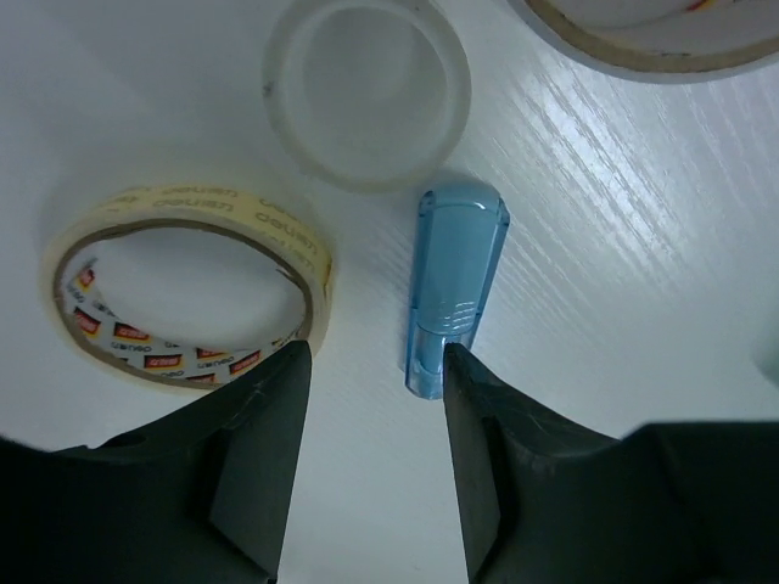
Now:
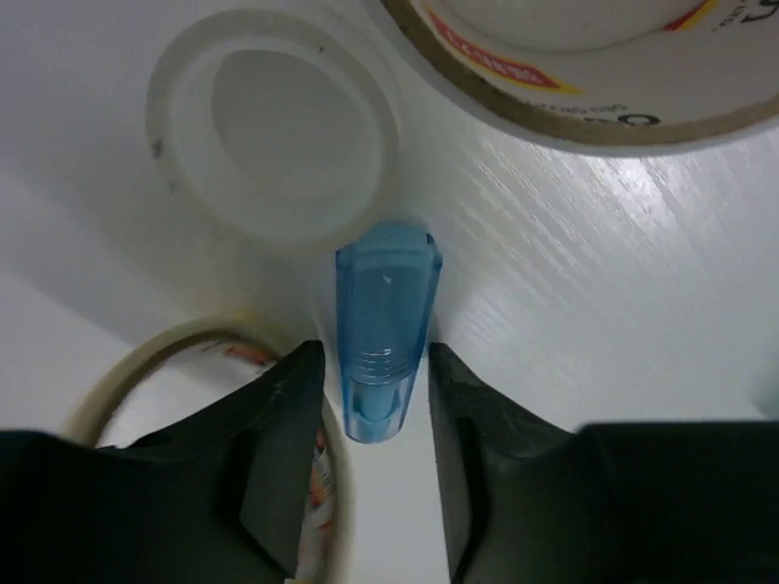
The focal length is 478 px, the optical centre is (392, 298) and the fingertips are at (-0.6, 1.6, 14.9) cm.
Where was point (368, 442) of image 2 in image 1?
[425, 396]
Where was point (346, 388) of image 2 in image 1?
[411, 334]
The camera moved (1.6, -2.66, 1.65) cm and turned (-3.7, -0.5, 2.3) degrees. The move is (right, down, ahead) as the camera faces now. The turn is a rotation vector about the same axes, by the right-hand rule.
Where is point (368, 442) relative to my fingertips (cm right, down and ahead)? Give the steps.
In image 1: (425, 396)
Lens distortion: small
Corrected for the turn = (425, 396) rotated by (3.7, 0.5, -2.3) degrees = (432, 363)
Disparity in y = 363 − 442 = -79 px
Pixels from centre = 363 − 298 = 65 px
Depth = (focal length × move down − pixels from centre × move ahead) / disparity = (478 × (-2.66) − 65 × 1.65) / (-79) = (-1271.48 − 107.25) / (-79) = -1378.73 / (-79) = 17.5 cm
Right of the camera = (x − centre x) × depth / focal length = (368 − 392) × 17.5 / 478 = -0.9 cm
Down from the camera = (y − centre y) × depth / focal length = (442 − 298) × 17.5 / 478 = 5.3 cm
From the fingertips = (right, down, depth) − fingertips = (-0.9, 5.3, 17.5) − (-0.6, 1.6, 14.9) = (-0.3, 3.7, 2.6) cm
Is that point where the fingertips would close? no
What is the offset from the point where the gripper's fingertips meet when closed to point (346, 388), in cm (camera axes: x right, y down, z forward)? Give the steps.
In image 1: (411, 334)
Lens distortion: small
Corrected for the turn = (411, 334) rotated by (3.7, 0.5, -2.3) degrees = (416, 302)
Disparity in y = 302 − 388 = -86 px
Pixels from centre = 302 − 298 = 4 px
Depth = (focal length × move down − pixels from centre × move ahead) / disparity = (478 × (-2.66) − 4 × 1.65) / (-86) = (-1271.48 − 6.6) / (-86) = -1278.08 / (-86) = 14.9 cm
Right of the camera = (x − centre x) × depth / focal length = (346 − 392) × 14.9 / 478 = -1.4 cm
Down from the camera = (y − centre y) × depth / focal length = (388 − 298) × 14.9 / 478 = 2.8 cm
From the fingertips = (right, down, depth) − fingertips = (-1.4, 2.8, 14.9) − (-0.6, 1.6, 14.9) = (-0.8, 1.2, 0.0) cm
Is that point where the fingertips would close? yes
